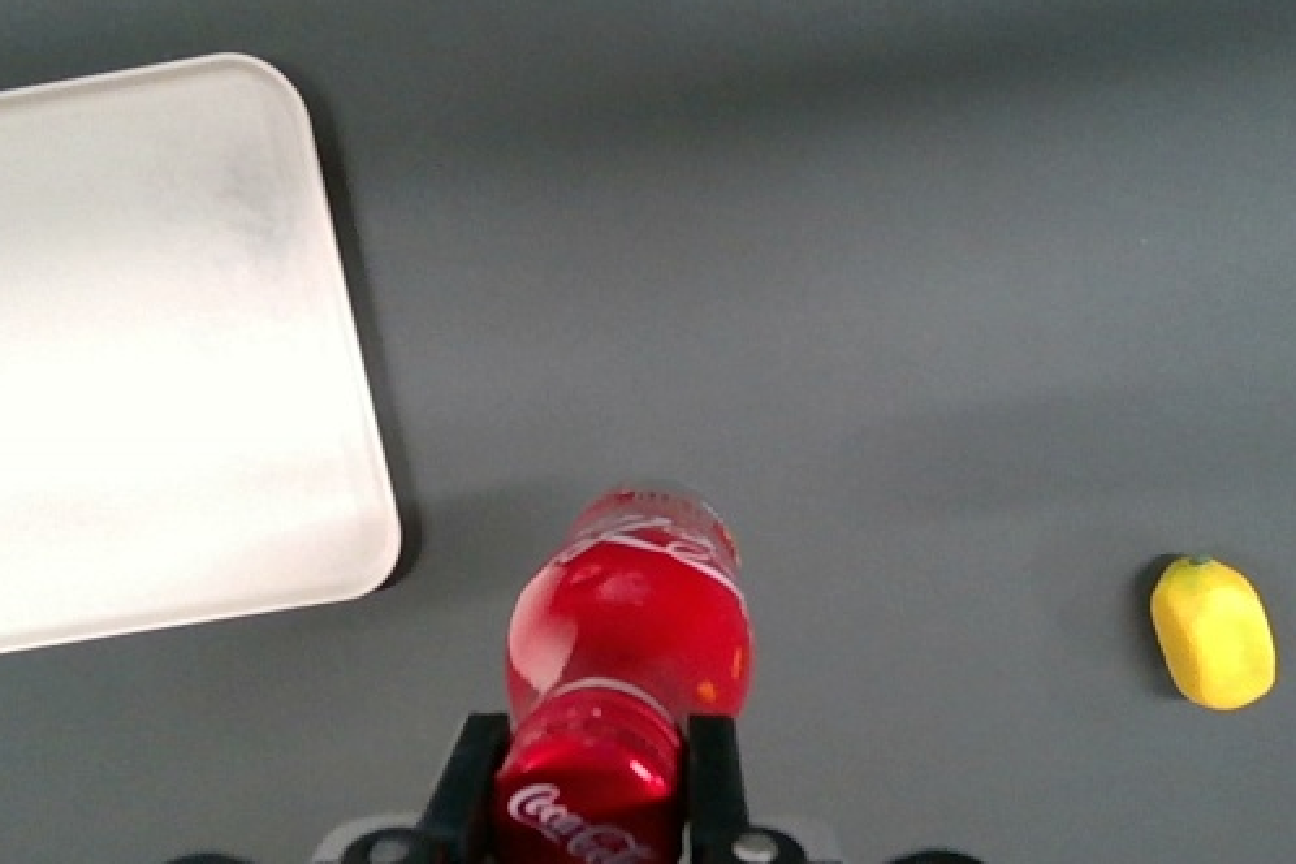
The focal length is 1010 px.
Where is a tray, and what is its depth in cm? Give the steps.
Pixel: (66, 363)
Endpoints: (22, 90), (107, 635)
Size in the image = √((107 − 22)² + (635 − 90)²) = 552 px
Physical size ≈ 26.8 cm
Depth = focal length × physical size ÷ size in the image = 1010 × 26.8 ÷ 552 = 49.0 cm
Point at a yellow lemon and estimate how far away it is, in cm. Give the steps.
Pixel: (1214, 636)
Endpoints: (1188, 557), (1238, 708)
Size in the image = √((1238 − 1188)² + (708 − 557)²) = 159 px
Physical size ≈ 7.8 cm
Depth = focal length × physical size ÷ size in the image = 1010 × 7.8 ÷ 159 = 49.5 cm
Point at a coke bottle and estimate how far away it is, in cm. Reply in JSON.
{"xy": [618, 688], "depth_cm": 14.2}
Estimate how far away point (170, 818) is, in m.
0.535
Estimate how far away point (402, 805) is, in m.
0.535
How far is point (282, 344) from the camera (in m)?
0.484
